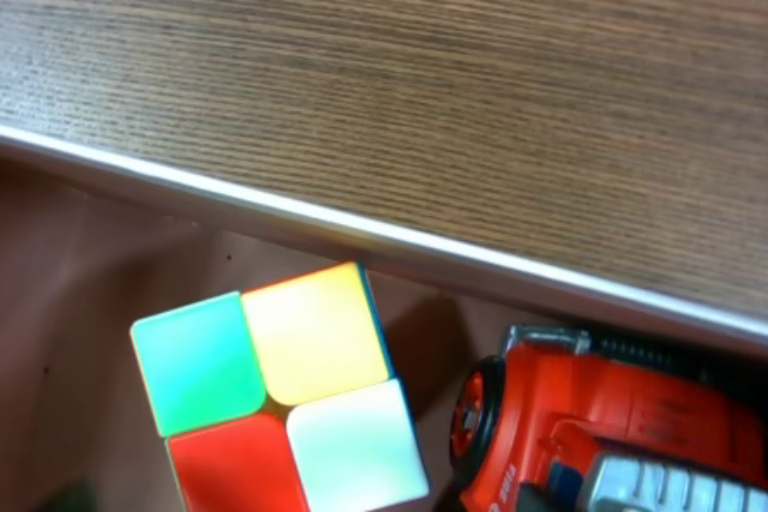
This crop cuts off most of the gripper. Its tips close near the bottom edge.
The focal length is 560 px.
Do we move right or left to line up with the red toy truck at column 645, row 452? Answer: Right
